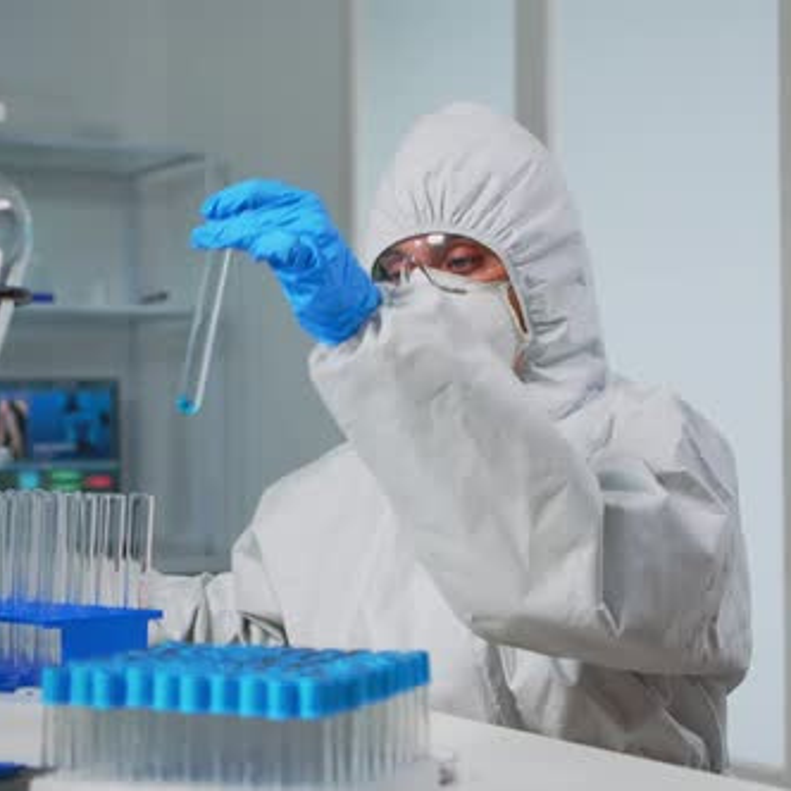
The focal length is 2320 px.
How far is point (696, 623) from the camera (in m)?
2.23
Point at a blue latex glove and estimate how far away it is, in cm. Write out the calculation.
Position in the image: (294, 253)
Opposite edges: (225, 189), (365, 320)
Size in the image = sqrt((365 - 225)**2 + (320 - 189)**2) = 192 px
True size ~ 15.8 cm
Distance from the camera = focal length * true size / size in the image = 2320 * 15.8 / 192 = 190.9 cm
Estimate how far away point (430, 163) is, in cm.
251.8
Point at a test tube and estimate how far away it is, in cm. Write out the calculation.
Position in the image: (203, 332)
Opposite edges: (187, 413), (220, 251)
Size in the image = sqrt((220 - 187)**2 + (413 - 251)**2) = 165 px
True size ~ 13.3 cm
Distance from the camera = focal length * true size / size in the image = 2320 * 13.3 / 165 = 187.0 cm
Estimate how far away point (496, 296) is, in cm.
247.0
